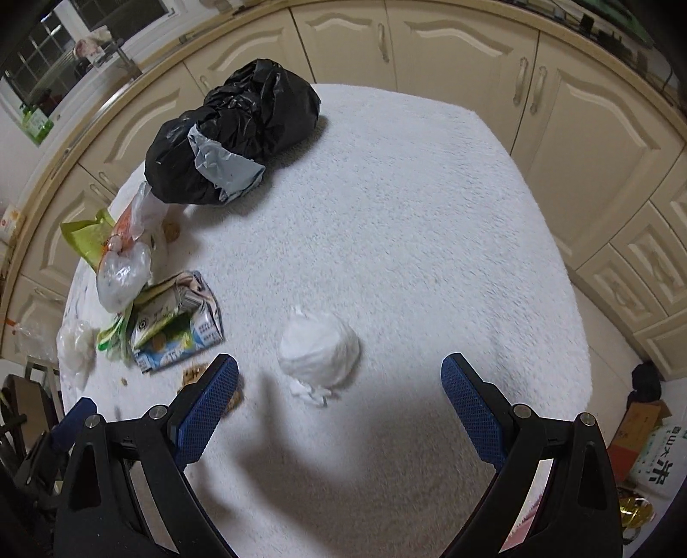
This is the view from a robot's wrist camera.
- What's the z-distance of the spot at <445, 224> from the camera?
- ~14.2 cm
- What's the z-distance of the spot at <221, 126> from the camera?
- ~13.5 cm
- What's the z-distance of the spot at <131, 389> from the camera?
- ~15.2 cm
